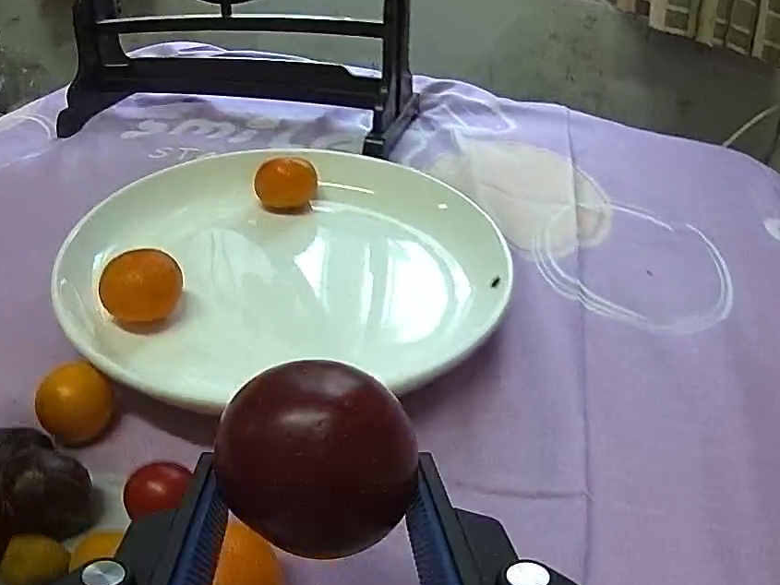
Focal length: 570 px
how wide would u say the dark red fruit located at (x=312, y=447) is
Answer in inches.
1.5
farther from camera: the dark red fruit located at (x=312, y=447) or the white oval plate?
white oval plate
